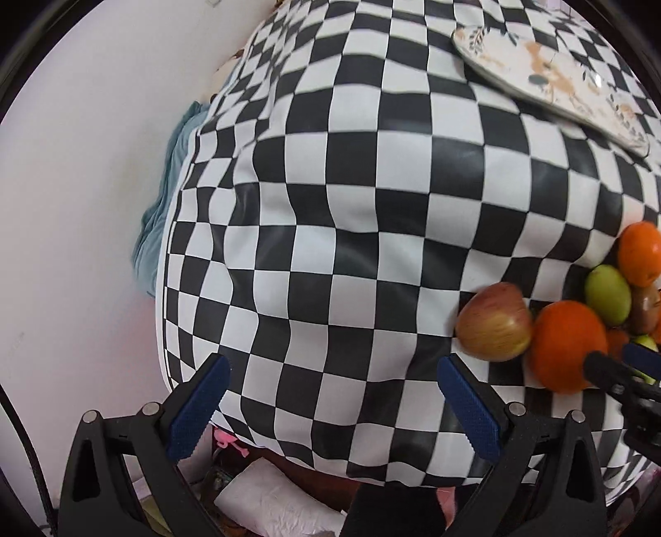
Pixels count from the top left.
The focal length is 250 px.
How far back from the lens is point (216, 153)? No need to be exact. about 23 centimetres
Ranking point (343, 465) and point (186, 260) by distance from the camera, which comes out farther? point (186, 260)
does point (369, 469) exceed 40 centimetres in distance from the camera
Return a boolean. false
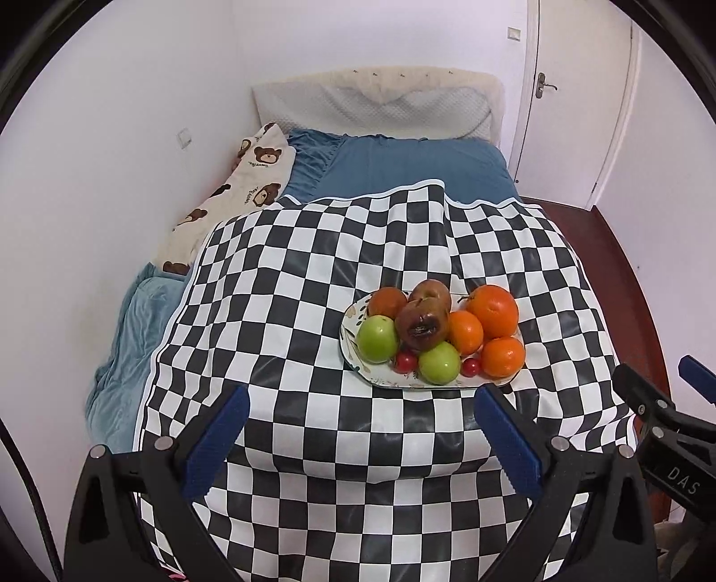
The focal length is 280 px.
How far back from the lens is point (216, 260)? No need to be exact. about 47 centimetres
Ranking point (353, 119) and point (474, 216) by distance from the camera, which comes out farther? point (353, 119)
does point (411, 527) exceed 20 centimetres in distance from the camera
Return a boolean. true
